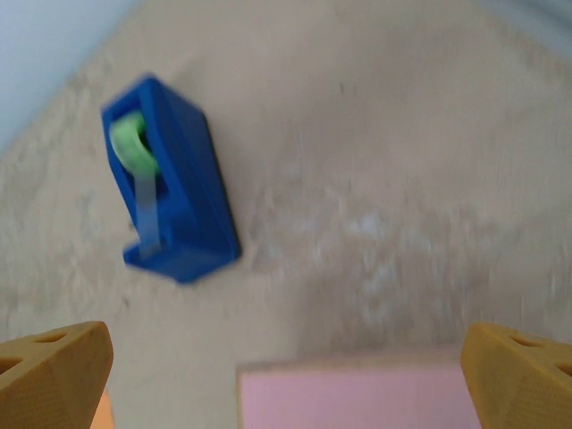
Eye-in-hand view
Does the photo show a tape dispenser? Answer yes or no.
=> yes
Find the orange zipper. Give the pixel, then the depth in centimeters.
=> not in frame
